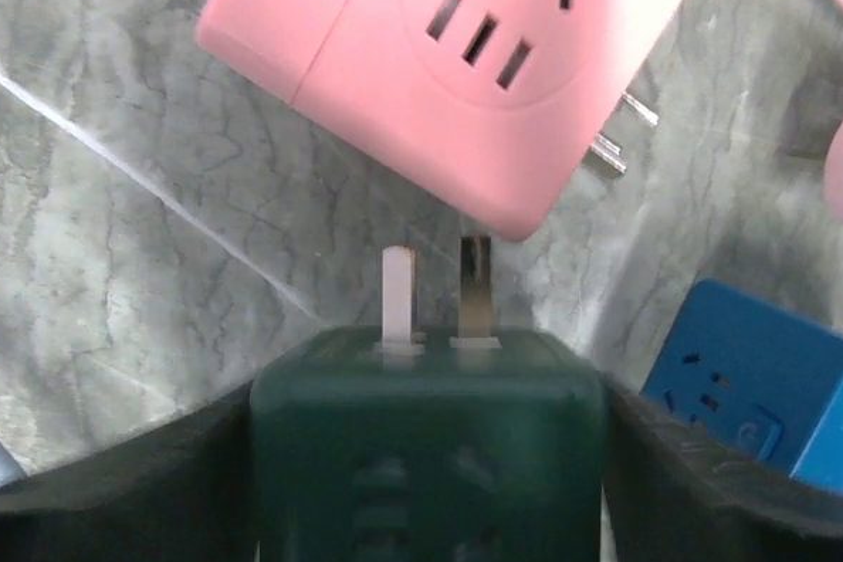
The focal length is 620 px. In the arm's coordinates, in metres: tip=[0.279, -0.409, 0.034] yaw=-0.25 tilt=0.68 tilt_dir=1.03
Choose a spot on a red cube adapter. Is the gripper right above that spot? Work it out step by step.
Red cube adapter: pixel (457, 61)
Going straight down, the gripper lands at: (441, 377)
Offset right in the image ≈ -0.007 m (measured parallel to the ground, though from here the point appears right of the landing spot)
Offset up in the image ≈ 0.066 m
Image right, in the arm's axes = (cos(yaw), sin(yaw)) = (cos(-0.25), sin(-0.25)) = (0.969, -0.247)
Image up, in the arm's axes = (-sin(yaw), cos(yaw)) = (0.247, 0.969)
Move = offset right * image right + offset up * image up = -0.007 * (0.969, -0.247) + 0.066 * (0.247, 0.969) = (0.010, 0.066) m
Target = tip + move = (0.279, -0.409) + (0.010, 0.066) = (0.289, -0.343) m
Distance to move = sqrt(0.010^2 + 0.066^2) = 0.067 m
Lined up (within 0.02 m)? 0.067 >= 0.02, so no
